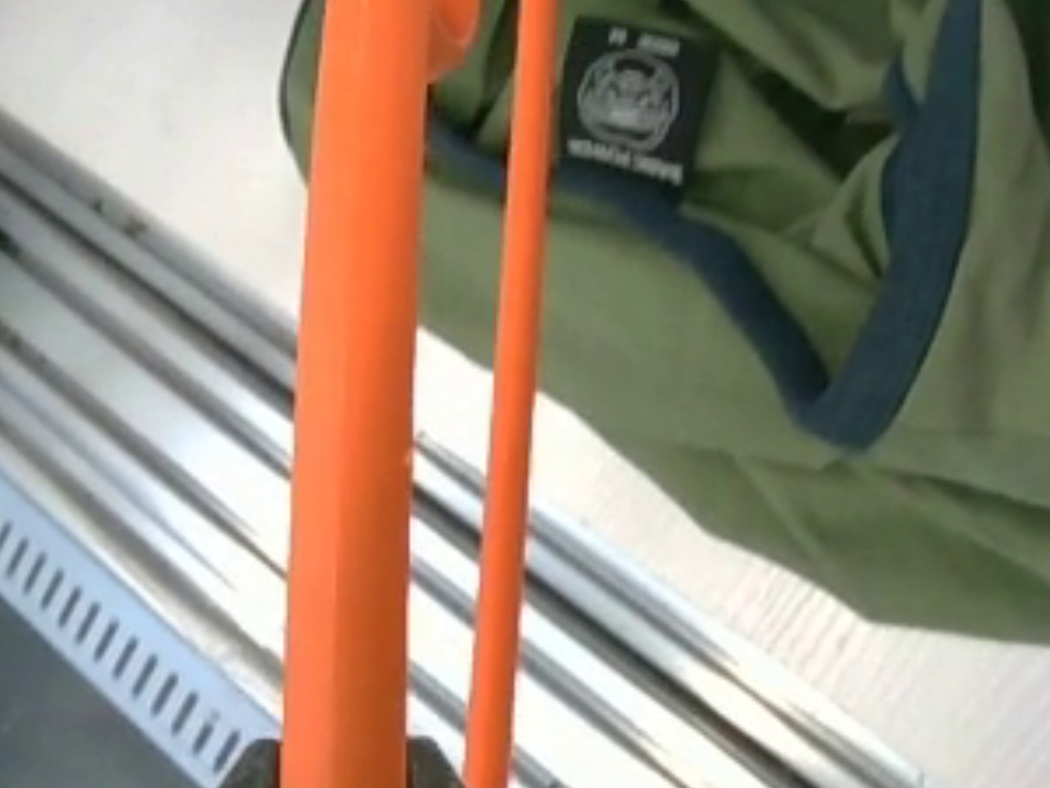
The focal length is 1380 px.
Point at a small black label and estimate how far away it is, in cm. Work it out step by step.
Position in the image: (635, 89)
Edge pixels: (613, 167), (648, 32)
Apparent span = √((648 - 613)² + (167 - 32)²) = 139 px
True span ≈ 3.5 cm
Distance = focal length · true span / apparent span = 1380 · 3.5 / 139 = 34.7 cm
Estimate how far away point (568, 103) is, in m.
0.362
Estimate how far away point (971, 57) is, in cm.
26.9
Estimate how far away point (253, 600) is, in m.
0.487
